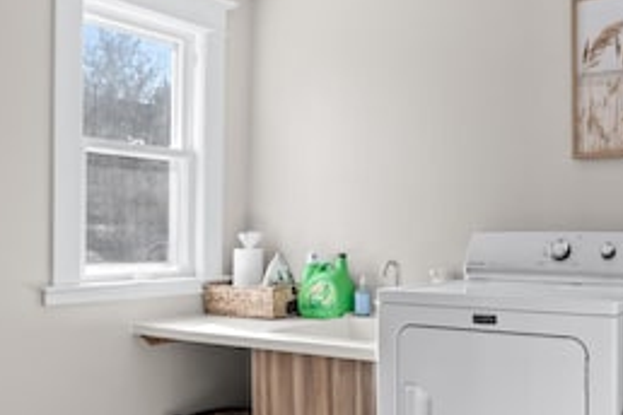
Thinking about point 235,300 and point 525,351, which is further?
point 235,300

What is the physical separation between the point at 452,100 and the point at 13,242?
1.75 metres

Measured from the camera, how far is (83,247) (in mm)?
3261

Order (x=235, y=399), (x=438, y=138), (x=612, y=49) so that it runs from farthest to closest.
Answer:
(x=235, y=399) → (x=438, y=138) → (x=612, y=49)

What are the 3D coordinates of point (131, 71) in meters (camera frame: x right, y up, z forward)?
(-0.74, 0.58, 3.50)

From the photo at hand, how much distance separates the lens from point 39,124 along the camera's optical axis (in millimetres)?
3093

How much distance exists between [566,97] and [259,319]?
1588 millimetres

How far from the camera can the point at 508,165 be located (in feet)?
9.69

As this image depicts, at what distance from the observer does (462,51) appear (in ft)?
10.2

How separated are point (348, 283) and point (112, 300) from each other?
0.97 m

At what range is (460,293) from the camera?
220 cm

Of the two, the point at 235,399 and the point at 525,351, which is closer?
the point at 525,351

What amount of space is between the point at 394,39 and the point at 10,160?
1566mm

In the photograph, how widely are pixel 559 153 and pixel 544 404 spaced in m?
1.18

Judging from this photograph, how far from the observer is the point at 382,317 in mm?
2348

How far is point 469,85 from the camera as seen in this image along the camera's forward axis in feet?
10.1

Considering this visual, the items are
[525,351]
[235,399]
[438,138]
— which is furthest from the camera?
[235,399]

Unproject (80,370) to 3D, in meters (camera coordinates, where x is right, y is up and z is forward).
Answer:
(-0.88, -0.65, 3.18)

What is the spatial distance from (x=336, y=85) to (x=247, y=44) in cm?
59

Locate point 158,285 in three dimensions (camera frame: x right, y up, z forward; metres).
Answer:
(-0.64, -0.35, 3.46)

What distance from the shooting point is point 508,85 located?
2.97 meters

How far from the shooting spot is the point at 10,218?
9.83 ft

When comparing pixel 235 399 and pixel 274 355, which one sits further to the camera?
pixel 235 399
